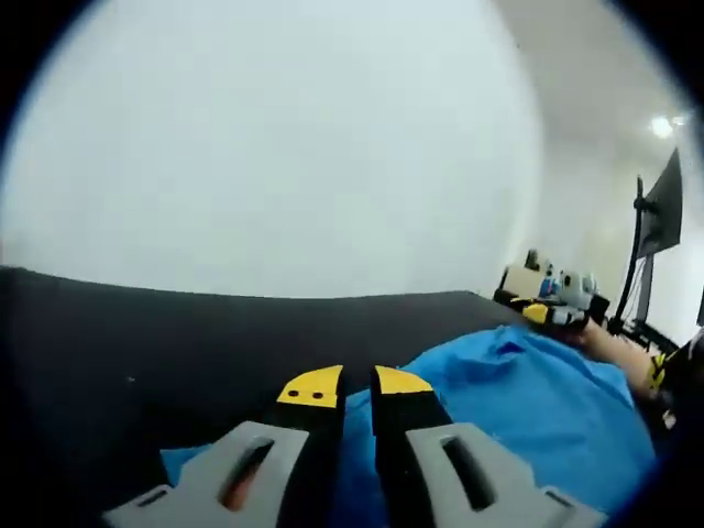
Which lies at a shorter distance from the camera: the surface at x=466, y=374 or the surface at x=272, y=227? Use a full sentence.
Measured from the camera, the closer of the surface at x=466, y=374 and the surface at x=272, y=227 is the surface at x=466, y=374.
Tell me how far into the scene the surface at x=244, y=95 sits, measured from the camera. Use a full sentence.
Seen from the camera, the surface at x=244, y=95 lies at a depth of 7.0 inches.
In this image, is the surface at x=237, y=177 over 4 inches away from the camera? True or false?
true
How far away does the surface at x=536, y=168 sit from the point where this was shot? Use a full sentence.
Relative to the camera, the surface at x=536, y=168 sits at a depth of 47.5 inches.
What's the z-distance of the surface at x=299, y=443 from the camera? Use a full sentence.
From the viewpoint of this photo, the surface at x=299, y=443 is 1.9 inches away.
